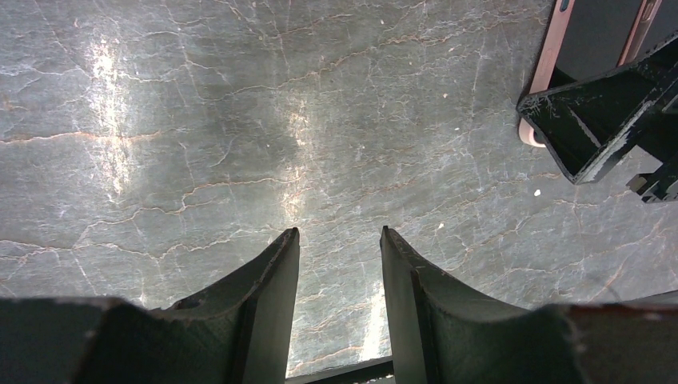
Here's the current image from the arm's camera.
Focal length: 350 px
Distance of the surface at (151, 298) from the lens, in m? 0.198 metres
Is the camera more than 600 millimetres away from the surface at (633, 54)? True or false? false
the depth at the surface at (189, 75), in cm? 16.4 centimetres
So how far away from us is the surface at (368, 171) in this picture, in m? 0.221 metres
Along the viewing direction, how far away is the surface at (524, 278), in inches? 13.1 inches
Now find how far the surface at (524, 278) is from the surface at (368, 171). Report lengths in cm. 21.7 centimetres
